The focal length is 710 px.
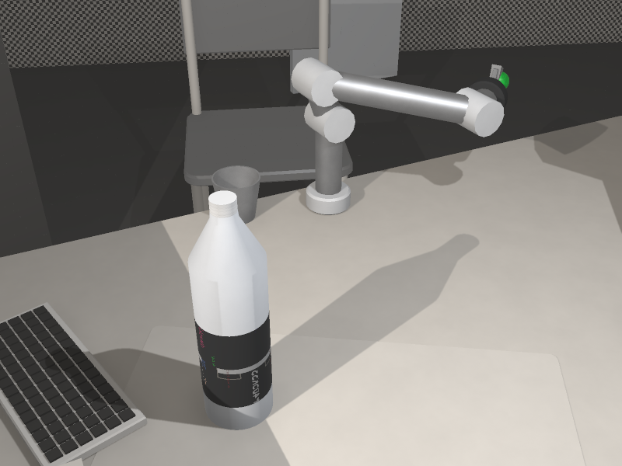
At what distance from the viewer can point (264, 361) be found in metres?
0.854

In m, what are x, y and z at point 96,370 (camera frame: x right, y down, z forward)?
(-0.288, 0.184, 0.953)

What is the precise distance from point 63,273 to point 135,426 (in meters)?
0.379

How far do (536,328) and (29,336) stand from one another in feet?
2.409

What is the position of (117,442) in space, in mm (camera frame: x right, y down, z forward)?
(-237, 257, 873)

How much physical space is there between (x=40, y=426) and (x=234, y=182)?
22.96 inches

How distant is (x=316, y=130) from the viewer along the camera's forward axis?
1241 mm

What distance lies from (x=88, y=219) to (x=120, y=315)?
4.957 ft

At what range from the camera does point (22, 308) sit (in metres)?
1.089

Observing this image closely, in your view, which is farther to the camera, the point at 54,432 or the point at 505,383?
the point at 505,383

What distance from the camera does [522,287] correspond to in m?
1.132

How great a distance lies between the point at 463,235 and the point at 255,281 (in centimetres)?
58.3

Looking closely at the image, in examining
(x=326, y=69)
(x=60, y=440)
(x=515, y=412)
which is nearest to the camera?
(x=60, y=440)

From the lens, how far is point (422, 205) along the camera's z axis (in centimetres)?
134.3

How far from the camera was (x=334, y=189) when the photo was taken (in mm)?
1304

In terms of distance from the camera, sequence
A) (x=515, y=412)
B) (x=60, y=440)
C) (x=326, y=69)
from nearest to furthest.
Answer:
(x=60, y=440) → (x=515, y=412) → (x=326, y=69)

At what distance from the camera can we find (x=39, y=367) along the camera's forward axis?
3.140 feet

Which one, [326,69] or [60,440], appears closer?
[60,440]

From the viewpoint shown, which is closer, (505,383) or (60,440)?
(60,440)

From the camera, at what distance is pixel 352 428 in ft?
2.924

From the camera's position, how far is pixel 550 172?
1.452 meters

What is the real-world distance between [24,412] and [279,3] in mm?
1415

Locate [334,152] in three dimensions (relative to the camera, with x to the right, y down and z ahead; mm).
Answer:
(42, -142, 1261)
